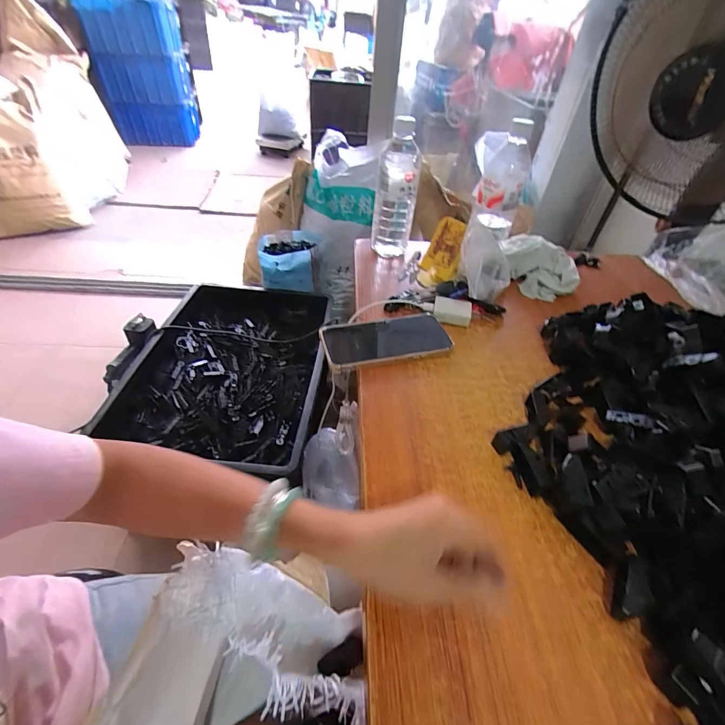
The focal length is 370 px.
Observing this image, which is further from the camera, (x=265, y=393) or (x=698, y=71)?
(x=265, y=393)

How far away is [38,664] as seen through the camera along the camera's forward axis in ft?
0.905

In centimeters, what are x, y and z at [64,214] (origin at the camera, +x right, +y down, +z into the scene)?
(-146.3, -72.6, 180.9)

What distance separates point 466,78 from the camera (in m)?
2.074

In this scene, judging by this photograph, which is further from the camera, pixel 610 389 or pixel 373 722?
pixel 610 389

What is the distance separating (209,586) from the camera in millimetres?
295

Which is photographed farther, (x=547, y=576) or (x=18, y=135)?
(x=18, y=135)

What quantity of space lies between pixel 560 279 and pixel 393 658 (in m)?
0.582

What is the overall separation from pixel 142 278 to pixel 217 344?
98.1cm

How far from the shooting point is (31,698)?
0.847 feet

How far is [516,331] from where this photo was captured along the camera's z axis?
1.768 feet

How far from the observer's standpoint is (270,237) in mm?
1130

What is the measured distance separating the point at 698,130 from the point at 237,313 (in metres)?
1.051

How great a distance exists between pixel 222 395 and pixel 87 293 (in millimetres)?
1121

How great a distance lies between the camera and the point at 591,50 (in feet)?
3.904

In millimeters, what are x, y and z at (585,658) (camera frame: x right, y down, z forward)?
(155, 206, 258)

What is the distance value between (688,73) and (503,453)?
633 millimetres

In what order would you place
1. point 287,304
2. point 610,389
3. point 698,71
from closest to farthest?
point 610,389, point 698,71, point 287,304

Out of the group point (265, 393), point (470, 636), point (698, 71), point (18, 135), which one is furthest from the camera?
point (18, 135)

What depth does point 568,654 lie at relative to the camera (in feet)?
0.848

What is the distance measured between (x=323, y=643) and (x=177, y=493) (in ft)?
0.720

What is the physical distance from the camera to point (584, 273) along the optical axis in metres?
0.704

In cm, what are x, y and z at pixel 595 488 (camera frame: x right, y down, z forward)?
(19.9, 10.8, 31.5)
